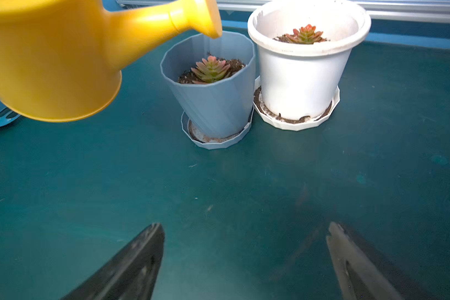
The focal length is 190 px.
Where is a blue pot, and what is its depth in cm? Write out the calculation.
Position in the image: (215, 110)
Endpoints: (165, 82), (254, 85)
Span in pixels = √((254 - 165)² + (85 - 82)²) = 89 px
True span ≈ 12.6 cm
Depth = focal length · true span / span in pixels = 190 · 12.6 / 89 = 26.9 cm
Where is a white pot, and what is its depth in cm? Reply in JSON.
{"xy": [301, 69], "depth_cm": 25.3}
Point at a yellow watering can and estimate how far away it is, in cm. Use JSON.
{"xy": [50, 61], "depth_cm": 11.6}
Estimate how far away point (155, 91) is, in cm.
46.2
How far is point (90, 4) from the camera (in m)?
0.114
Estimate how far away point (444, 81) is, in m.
0.383
